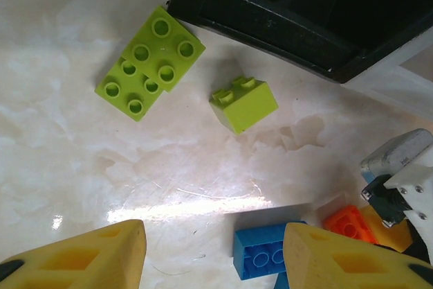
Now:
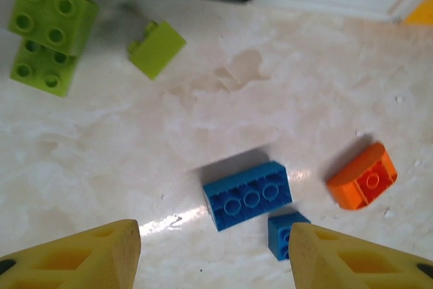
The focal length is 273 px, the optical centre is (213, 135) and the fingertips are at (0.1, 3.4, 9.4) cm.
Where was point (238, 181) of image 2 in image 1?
[271, 236]
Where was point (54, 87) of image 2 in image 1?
[136, 113]
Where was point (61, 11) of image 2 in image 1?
[181, 53]
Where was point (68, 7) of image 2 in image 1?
[190, 51]
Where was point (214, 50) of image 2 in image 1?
[286, 109]
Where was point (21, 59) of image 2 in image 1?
[114, 78]
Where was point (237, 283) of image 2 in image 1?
out of view
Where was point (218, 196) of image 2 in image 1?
[251, 247]
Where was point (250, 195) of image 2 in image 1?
[277, 251]
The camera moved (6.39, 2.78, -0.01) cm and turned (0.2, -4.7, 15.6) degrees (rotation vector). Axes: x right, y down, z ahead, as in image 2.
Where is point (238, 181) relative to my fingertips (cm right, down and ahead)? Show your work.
Same point in image 1: (271, 236)
Lens distortion: small
With the camera's turn undone = (271, 236) rotated by (-0.2, 4.7, -15.6) degrees = (321, 217)
Disparity in x = 321 - 238 = 83 px
Pixels from centre = 321 - 213 = 108 px
Depth = (focal length * move right - pixels from centre * move ahead) / disparity = (273 * 6.39 - 108 * (-0.01)) / 83 = (1744.47 - (-1.08)) / 83 = 1745.55 / 83 = 21.0 cm
Right of the camera = (x - centre x) * depth / focal length = (238 - 213) * 21.0 / 273 = 1.9 cm
Down from the camera = (y - centre y) * depth / focal length = (181 - 135) * 21.0 / 273 = 3.5 cm
From the fingertips = (right, down, depth) - fingertips = (1.9, 3.5, 21.0) - (0.1, 3.4, 9.4) = (1.8, 0.1, 11.6) cm
Is that point where the fingertips would close? no
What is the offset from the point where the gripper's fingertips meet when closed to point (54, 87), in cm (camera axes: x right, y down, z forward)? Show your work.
Same point in image 1: (136, 113)
Lens distortion: small
With the camera's turn undone = (136, 113) rotated by (-0.2, 4.7, -15.6) degrees = (157, 132)
Disparity in x = 157 - 54 = 103 px
Pixels from centre = 157 - 213 = -56 px
Depth = (focal length * move right - pixels from centre * move ahead) / disparity = (273 * 6.39 - (-56) * (-0.01)) / 103 = (1744.47 - 0.56) / 103 = 1743.91 / 103 = 16.9 cm
Right of the camera ~ -10.0 cm
Down from the camera ~ -3.0 cm
From the fingertips = (right, down, depth) - fingertips = (-10.0, -3.0, 16.9) - (0.1, 3.4, 9.4) = (-10.1, -6.4, 7.5) cm
Is that point where the fingertips would close? no
